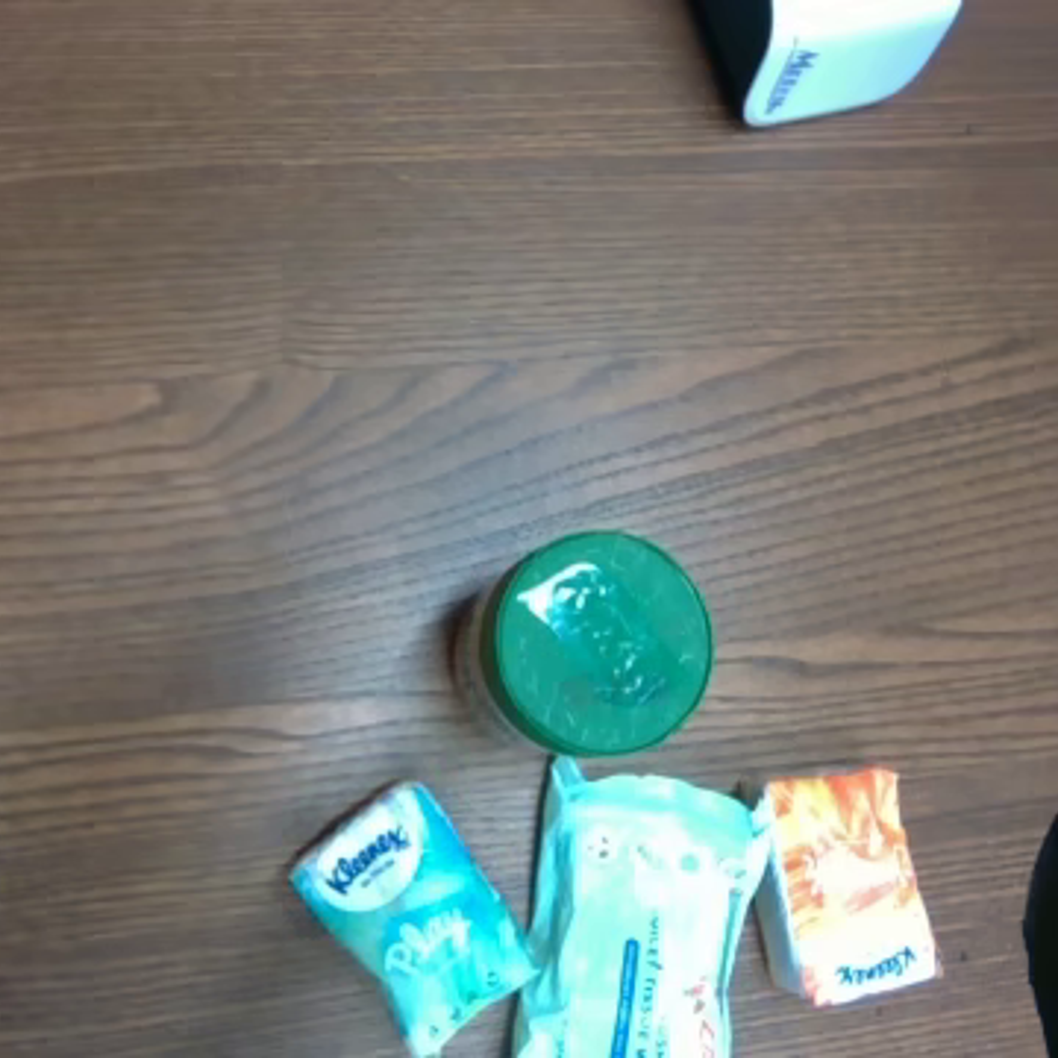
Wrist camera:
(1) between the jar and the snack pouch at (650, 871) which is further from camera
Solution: Probably the snack pouch.
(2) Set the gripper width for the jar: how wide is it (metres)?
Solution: About 0.07 metres across.
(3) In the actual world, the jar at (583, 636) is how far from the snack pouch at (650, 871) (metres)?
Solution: Approximately 0.10 metres.
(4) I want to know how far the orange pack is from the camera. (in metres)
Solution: Depth: 0.32 metres.
